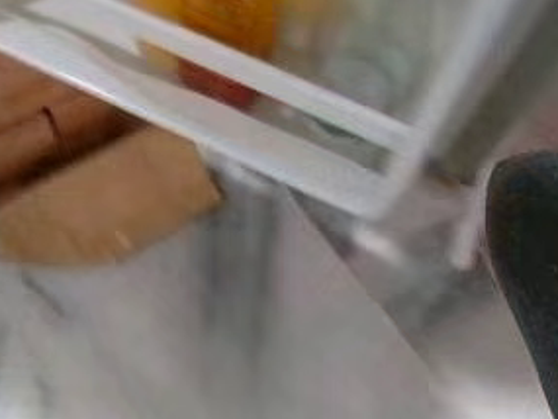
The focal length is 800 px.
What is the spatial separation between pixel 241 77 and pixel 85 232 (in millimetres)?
387

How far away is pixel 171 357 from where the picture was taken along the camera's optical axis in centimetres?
78.8

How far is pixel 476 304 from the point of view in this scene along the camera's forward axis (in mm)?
830

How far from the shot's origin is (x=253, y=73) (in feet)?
1.46

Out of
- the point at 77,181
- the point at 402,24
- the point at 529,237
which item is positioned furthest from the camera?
the point at 77,181

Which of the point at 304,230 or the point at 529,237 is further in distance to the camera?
the point at 304,230

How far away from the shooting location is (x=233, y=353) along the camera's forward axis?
31.22 inches

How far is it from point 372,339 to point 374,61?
16.16 inches

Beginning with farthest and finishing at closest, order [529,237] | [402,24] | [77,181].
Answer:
[77,181] > [402,24] > [529,237]

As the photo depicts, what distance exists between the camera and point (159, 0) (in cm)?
47.2

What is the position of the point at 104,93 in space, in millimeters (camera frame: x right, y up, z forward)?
(-127, 84, 559)

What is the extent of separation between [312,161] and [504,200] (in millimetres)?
413

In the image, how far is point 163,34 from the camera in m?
0.46

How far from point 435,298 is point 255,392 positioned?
205 millimetres

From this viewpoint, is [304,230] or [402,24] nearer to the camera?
[402,24]

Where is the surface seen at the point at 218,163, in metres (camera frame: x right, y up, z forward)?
(-0.067, 0.050, 0.854)

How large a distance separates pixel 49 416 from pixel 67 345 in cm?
6.8

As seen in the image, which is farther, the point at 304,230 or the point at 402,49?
the point at 304,230

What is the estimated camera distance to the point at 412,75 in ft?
1.46

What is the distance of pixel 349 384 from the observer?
2.601ft

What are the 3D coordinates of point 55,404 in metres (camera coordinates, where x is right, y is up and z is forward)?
(-0.218, -0.190, 0.767)

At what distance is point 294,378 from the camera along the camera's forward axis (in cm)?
79.0

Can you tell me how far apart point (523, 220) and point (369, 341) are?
724mm
